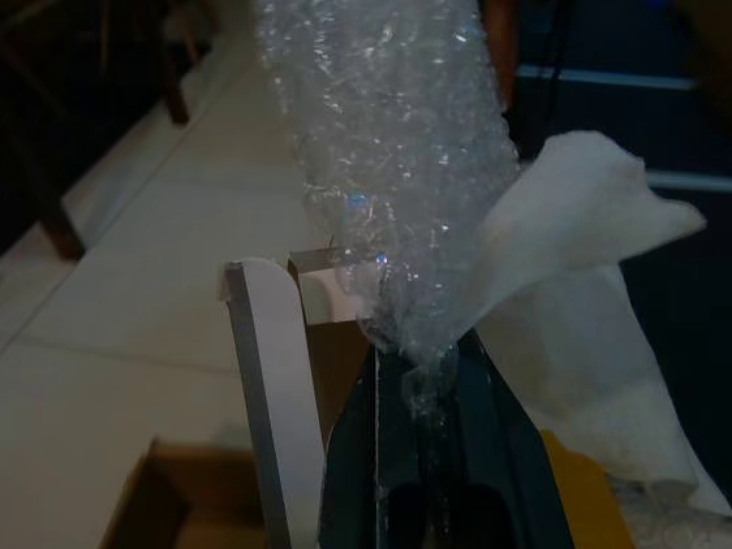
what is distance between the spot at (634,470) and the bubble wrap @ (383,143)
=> 10.0 cm
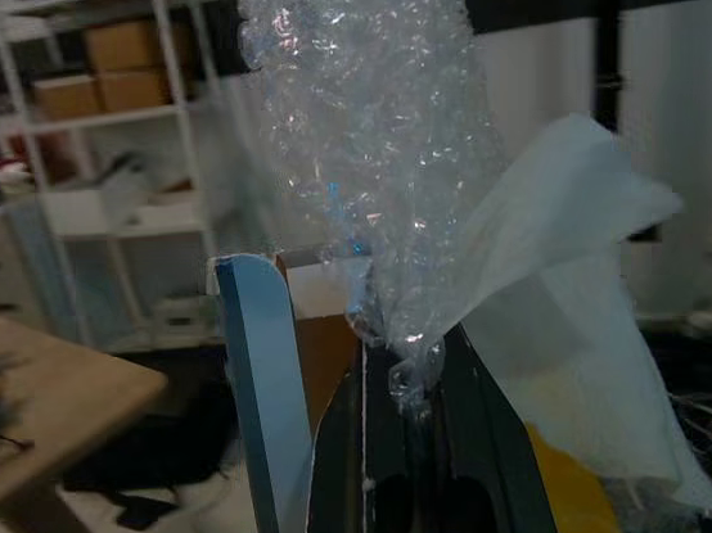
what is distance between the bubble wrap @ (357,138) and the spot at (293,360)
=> 4.9 cm
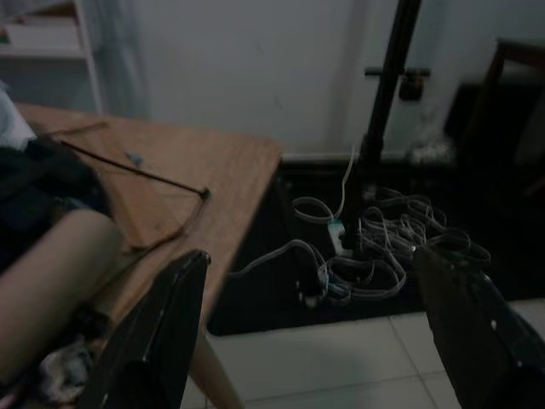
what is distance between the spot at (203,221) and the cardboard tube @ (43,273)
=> 12.1 cm
